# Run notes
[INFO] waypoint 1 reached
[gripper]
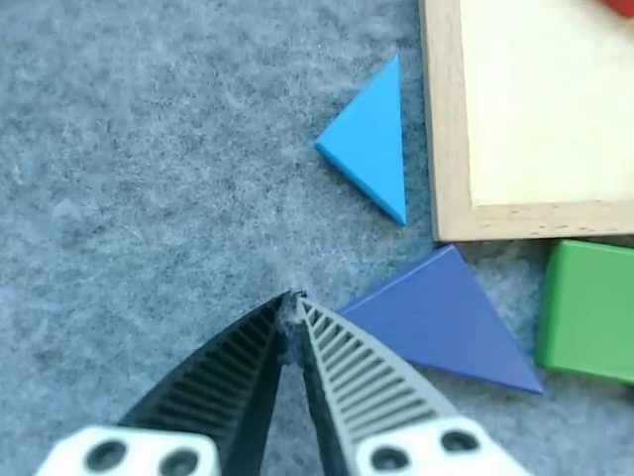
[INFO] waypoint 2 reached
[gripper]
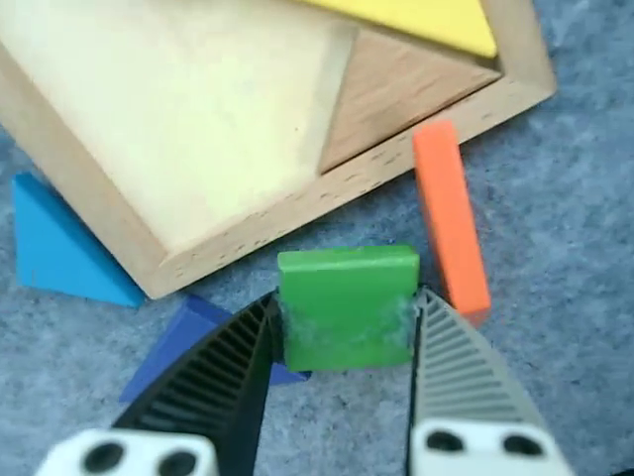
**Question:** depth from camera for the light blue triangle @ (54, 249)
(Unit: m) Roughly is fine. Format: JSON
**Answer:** {"value_m": 0.12}

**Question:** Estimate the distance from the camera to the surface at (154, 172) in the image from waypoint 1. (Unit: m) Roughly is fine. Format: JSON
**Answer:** {"value_m": 0.13}

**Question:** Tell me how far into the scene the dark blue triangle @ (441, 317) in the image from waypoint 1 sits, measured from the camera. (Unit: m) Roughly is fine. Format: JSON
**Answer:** {"value_m": 0.11}

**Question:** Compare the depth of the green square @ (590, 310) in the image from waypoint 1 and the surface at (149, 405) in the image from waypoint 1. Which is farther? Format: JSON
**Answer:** {"value": "green square @ (590, 310) in the image from waypoint 1"}

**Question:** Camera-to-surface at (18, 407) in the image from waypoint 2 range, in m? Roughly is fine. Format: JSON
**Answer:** {"value_m": 0.16}

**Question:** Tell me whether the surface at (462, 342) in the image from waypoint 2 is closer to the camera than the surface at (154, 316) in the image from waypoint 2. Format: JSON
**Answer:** {"value": true}

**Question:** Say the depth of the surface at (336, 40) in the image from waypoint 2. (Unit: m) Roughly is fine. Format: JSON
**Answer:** {"value_m": 0.10}

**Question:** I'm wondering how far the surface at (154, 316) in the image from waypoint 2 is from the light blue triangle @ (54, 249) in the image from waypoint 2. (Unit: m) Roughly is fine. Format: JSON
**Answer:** {"value_m": 0.04}

